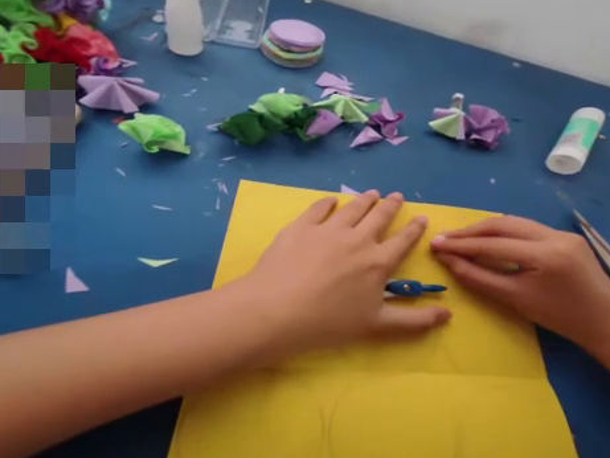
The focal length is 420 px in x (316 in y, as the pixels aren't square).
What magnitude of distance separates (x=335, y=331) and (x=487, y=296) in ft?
0.366

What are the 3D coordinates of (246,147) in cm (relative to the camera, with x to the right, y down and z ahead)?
(-4.5, -8.5, 31.7)

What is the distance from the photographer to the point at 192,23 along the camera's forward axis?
32.5 cm

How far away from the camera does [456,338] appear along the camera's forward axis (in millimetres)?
274

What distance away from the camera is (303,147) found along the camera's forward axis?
330 mm

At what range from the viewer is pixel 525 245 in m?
0.248

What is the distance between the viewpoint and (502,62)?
1.459 ft

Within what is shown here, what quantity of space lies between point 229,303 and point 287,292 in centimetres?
3.0

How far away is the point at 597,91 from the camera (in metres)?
0.453

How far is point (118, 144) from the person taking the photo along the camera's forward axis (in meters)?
0.300

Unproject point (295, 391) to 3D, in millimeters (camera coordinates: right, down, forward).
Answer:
(-3, 109, 244)

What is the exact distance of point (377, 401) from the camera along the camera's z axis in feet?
0.810

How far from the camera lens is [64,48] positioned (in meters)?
0.292

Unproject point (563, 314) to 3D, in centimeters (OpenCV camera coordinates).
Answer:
(15.1, 6.3, 25.0)
